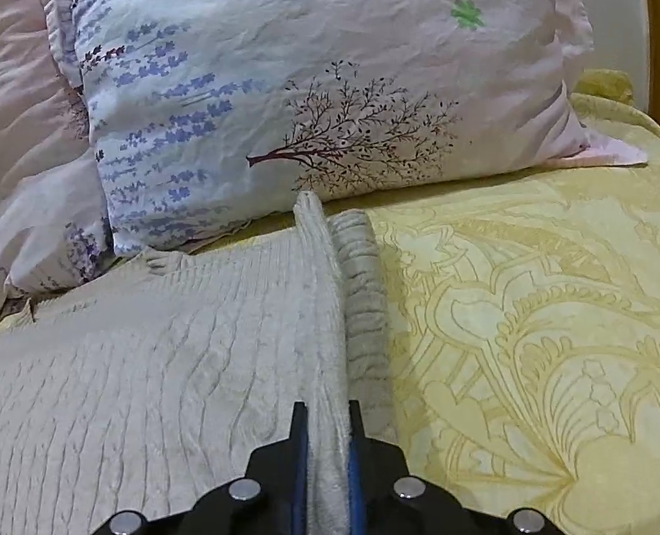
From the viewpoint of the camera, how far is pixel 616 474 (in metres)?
0.11

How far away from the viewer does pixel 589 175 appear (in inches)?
10.27

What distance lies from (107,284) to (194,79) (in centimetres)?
19.0

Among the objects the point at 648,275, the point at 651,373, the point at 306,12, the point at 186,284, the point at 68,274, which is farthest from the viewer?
the point at 68,274

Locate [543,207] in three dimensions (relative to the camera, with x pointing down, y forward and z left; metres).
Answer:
(-0.046, 0.241, -0.148)

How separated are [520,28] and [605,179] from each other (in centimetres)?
13.6

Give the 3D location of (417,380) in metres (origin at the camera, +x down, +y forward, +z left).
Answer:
(0.051, 0.170, -0.040)

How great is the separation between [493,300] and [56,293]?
397 millimetres

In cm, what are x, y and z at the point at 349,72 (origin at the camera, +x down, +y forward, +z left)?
(-12.6, 22.7, -1.3)

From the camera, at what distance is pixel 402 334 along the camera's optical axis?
0.635 ft

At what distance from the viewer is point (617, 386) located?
5.31 inches

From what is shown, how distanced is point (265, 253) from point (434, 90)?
156 mm

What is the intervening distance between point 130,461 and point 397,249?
0.19 m

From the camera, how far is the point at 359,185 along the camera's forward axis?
0.28 metres

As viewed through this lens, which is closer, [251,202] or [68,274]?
[251,202]

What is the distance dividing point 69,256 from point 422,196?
1.056 feet

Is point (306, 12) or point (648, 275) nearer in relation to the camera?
point (648, 275)

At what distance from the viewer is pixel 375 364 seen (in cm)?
15.6

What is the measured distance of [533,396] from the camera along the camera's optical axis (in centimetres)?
14.6

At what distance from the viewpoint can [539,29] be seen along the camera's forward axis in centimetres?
22.0

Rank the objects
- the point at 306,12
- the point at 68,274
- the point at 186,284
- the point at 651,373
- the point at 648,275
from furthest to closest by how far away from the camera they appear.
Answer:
the point at 68,274
the point at 186,284
the point at 306,12
the point at 648,275
the point at 651,373

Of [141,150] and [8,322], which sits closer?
[141,150]

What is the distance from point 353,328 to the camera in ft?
0.55
